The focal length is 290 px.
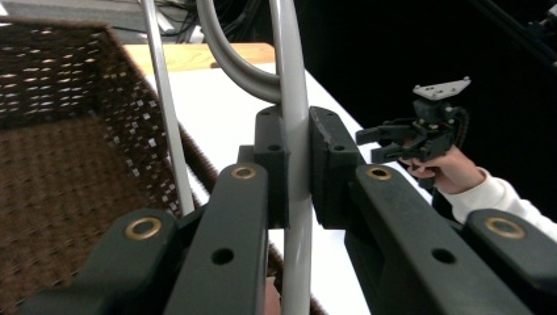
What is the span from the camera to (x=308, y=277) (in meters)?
0.101

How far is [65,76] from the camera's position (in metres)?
0.304

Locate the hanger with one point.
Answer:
(293, 99)

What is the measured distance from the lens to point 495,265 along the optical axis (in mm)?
55

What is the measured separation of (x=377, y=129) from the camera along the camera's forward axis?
47.0cm

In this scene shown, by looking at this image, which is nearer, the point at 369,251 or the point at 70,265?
the point at 369,251

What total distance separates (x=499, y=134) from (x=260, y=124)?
4.321 ft

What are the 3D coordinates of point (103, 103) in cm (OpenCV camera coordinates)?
(-20.6, -6.4, 33.3)

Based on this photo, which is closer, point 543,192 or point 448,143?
point 448,143

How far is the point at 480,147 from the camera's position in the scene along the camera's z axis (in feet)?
3.747

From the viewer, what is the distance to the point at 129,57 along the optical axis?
283 mm

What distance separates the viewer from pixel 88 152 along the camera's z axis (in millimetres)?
314

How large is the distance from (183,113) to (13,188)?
22.2cm

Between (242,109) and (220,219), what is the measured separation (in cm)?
47.5

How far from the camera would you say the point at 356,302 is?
0.382m

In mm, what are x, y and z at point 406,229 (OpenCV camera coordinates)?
(26, 15, 58)

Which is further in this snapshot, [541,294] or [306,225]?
[306,225]

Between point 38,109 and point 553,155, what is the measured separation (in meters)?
1.443
